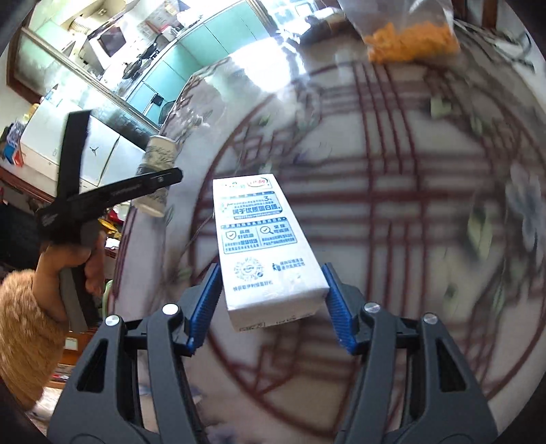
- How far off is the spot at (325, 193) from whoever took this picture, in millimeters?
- That's 178 millimeters.
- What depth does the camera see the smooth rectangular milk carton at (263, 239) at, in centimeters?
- The depth is 11.8 centimeters.
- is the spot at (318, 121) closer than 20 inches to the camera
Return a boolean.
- true
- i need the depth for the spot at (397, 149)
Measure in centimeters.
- The spot at (397, 149) sits about 15.8 centimeters away.
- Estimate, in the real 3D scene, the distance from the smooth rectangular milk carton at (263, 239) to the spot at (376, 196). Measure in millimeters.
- About 101 millimeters, straight-line.
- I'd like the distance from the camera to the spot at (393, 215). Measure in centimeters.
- Somewhere near 14.4 centimeters.
